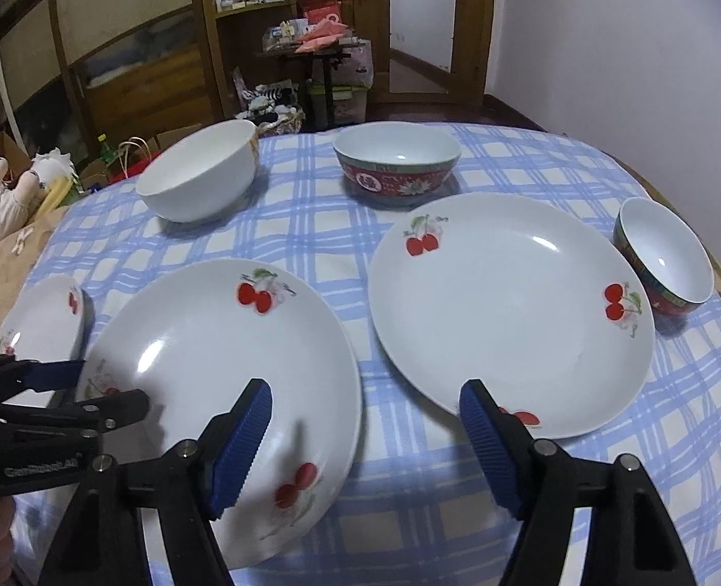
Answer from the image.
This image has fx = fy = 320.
Input: Quick one: how much further out is point (381, 150) than point (199, 312)? Roughly is fine.
Output: roughly 92 millimeters
Input: Tell me the distance from the viewpoint to point (153, 184). Roughly is fine.
Output: roughly 274 millimeters
Input: How far does point (290, 154) lie from the point of view of this shot? Roughly is fine.
Output: roughly 347 millimeters
Input: Can you tell how far point (256, 43) is from the camera? Roughly is fine.
Output: roughly 1021 millimeters
Input: How much distance separates the camera from point (262, 529)? Roughly is fine.
Output: roughly 115 millimeters
Input: How far away from the viewer does point (197, 419) sit? Roughly is fine.
Output: roughly 161 millimeters
Input: how far apart point (197, 419) and point (290, 154)
Roughly is fine.
Output: roughly 303 millimeters
